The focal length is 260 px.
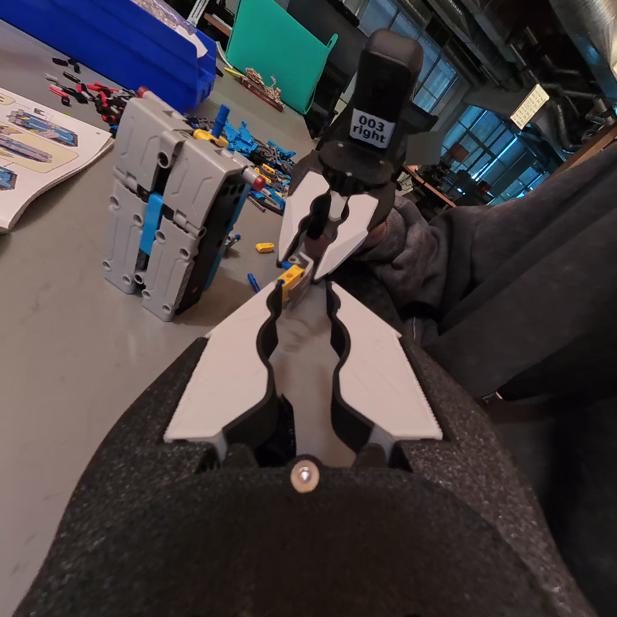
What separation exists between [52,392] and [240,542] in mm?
141

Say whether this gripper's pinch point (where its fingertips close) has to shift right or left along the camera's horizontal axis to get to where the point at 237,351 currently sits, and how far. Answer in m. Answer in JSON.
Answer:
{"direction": "left", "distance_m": 0.024}

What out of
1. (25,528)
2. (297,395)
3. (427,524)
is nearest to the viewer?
(427,524)

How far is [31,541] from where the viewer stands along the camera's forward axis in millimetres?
96

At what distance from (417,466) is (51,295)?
207 mm

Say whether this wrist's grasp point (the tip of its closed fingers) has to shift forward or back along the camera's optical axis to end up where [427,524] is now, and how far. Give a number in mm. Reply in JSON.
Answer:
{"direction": "back", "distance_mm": 108}

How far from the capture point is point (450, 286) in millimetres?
357

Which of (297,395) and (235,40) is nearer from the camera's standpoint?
(297,395)

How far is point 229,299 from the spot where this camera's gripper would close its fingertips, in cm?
10.2

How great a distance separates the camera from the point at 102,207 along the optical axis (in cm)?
22.1

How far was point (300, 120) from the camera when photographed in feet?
3.764

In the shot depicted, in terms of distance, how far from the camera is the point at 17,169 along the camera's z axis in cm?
18.7

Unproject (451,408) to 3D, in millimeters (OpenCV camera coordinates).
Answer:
(38, 27, 69)

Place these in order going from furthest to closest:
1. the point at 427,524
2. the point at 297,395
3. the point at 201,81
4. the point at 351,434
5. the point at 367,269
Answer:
the point at 201,81 > the point at 367,269 > the point at 297,395 > the point at 351,434 > the point at 427,524

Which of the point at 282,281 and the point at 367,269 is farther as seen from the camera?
the point at 367,269

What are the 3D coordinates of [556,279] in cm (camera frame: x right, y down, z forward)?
(22.9, -2.7, 23.8)

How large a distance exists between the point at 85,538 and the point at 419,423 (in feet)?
0.235

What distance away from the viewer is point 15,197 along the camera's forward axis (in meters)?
0.172

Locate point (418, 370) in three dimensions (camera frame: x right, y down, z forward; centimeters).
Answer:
(3.4, 1.9, 8.0)

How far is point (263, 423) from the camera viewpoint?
0.233 feet

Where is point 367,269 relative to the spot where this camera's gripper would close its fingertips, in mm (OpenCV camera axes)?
(81, -39, 204)

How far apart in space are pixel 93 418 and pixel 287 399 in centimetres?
11.1

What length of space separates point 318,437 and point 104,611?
15.9 cm

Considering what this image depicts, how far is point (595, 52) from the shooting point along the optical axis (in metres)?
2.840

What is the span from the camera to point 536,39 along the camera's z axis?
152.61 inches

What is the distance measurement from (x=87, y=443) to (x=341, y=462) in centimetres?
14.7

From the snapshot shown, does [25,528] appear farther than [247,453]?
Yes
